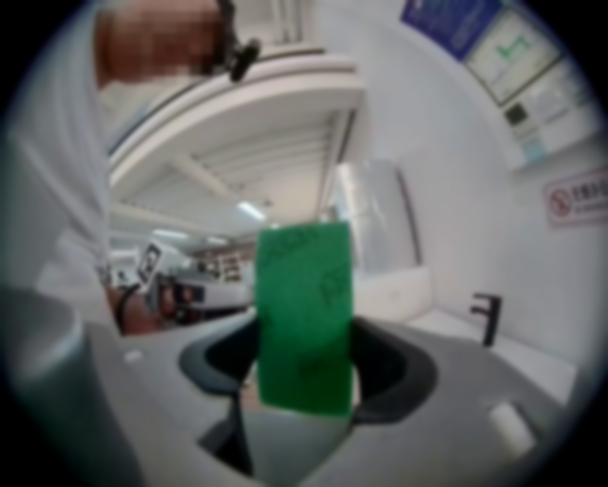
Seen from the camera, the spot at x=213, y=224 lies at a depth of 398 cm.
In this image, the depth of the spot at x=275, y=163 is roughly 208 cm.
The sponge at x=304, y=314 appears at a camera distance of 10 cm.
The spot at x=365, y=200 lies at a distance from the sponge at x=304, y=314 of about 82 cm.
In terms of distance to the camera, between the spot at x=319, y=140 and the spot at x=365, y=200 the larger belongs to the spot at x=319, y=140.
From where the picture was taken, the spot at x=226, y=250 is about 581 cm away.
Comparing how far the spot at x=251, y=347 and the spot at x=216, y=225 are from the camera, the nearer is the spot at x=251, y=347.
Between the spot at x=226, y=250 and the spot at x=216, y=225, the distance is 198 cm.
